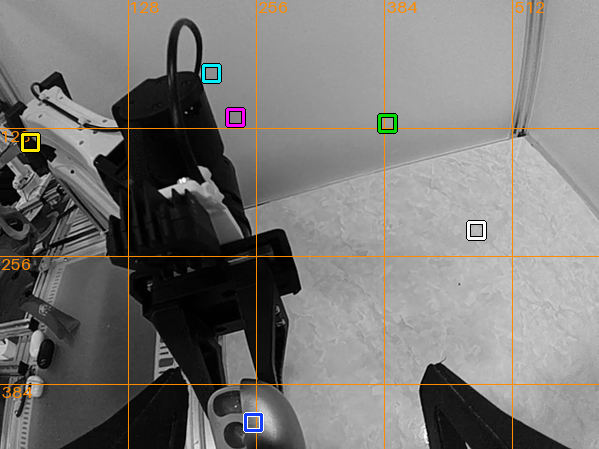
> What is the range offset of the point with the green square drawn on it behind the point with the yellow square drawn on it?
~0.300 metres
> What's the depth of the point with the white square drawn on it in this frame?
~0.481 metres
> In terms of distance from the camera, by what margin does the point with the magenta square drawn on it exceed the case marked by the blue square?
~0.439 metres
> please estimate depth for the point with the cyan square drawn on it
~0.478 metres
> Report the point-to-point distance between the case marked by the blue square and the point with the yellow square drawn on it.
~0.428 metres
